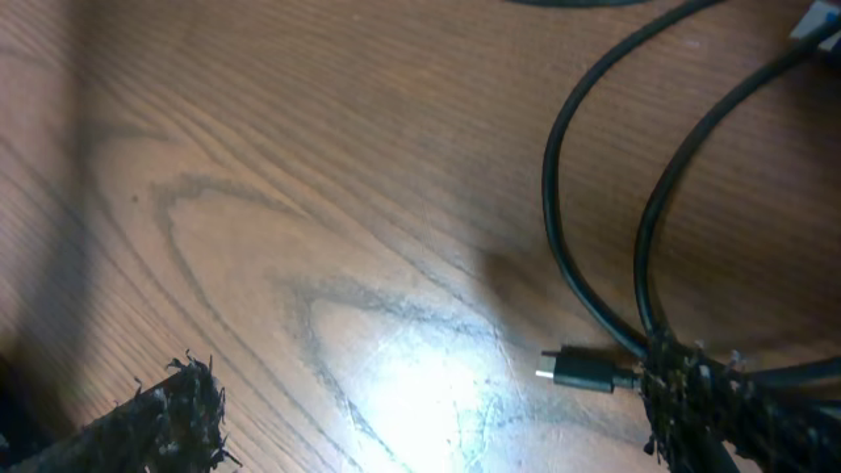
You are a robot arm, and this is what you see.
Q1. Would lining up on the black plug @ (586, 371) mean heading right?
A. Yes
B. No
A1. A.

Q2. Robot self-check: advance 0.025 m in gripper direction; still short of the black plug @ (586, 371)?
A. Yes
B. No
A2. A.

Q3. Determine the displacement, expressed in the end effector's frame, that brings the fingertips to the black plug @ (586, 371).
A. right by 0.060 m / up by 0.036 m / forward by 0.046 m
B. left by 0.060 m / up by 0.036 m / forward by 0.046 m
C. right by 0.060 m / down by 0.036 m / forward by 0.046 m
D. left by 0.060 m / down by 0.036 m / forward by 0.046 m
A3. C.

